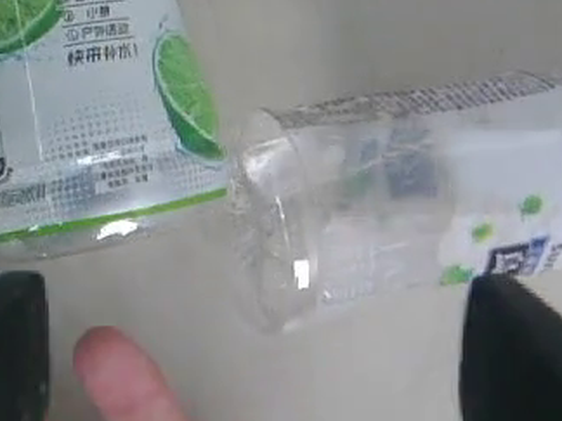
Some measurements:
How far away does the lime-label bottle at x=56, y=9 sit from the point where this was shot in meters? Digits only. 0.211
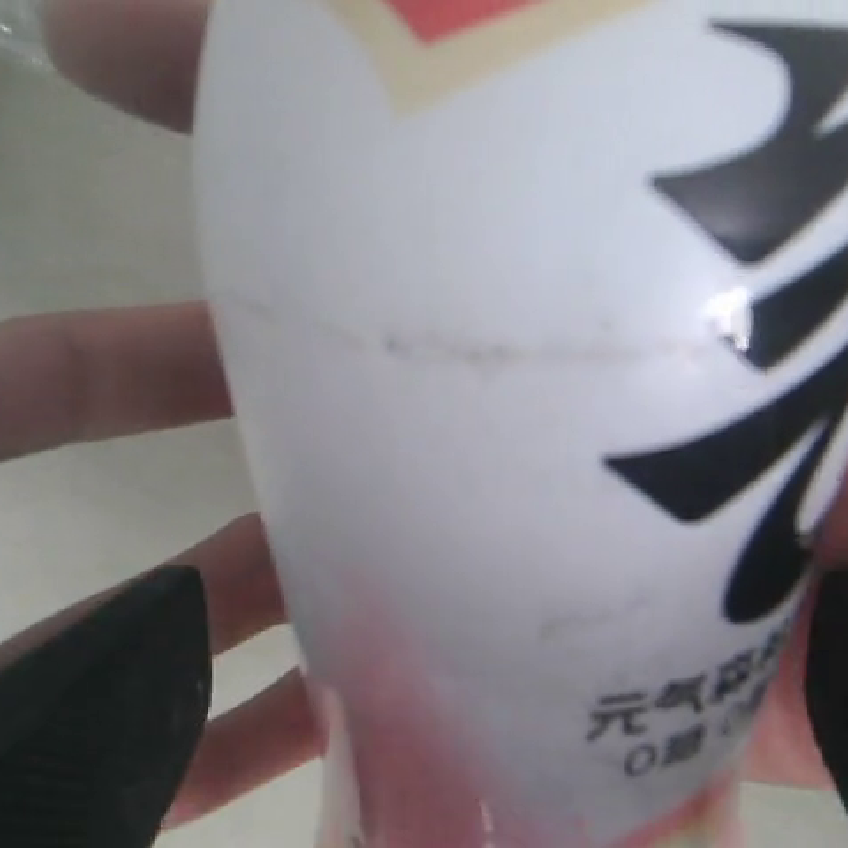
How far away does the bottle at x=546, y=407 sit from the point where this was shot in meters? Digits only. 0.068
